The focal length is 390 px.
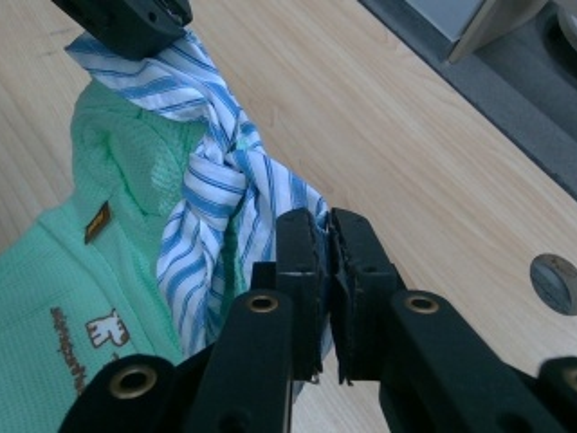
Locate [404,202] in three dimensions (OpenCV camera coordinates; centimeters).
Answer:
(9.0, -1.1, 30.4)

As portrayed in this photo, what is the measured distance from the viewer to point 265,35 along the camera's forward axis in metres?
0.36

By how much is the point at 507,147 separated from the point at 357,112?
142 millimetres

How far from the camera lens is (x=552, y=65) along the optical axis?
1.36 metres

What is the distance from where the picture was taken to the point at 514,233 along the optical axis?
1.018 feet

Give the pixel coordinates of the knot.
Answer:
(233,166)

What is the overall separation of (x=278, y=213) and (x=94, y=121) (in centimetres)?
9.3

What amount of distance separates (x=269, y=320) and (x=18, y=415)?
0.20 m

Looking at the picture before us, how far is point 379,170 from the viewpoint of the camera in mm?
315

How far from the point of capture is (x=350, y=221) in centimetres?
9.1

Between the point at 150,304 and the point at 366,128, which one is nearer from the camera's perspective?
the point at 150,304

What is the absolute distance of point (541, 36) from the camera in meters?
1.43

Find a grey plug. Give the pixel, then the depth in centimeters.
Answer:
(559, 282), 29.7 centimeters

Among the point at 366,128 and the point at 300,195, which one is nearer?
the point at 300,195

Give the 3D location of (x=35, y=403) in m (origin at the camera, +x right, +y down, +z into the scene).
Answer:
(-0.129, 0.095, 0.197)

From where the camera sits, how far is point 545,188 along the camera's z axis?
1.113 feet

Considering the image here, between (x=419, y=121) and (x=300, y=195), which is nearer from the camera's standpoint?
(x=300, y=195)

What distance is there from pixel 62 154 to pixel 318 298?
26.0 centimetres

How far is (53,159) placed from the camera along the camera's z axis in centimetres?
26.6
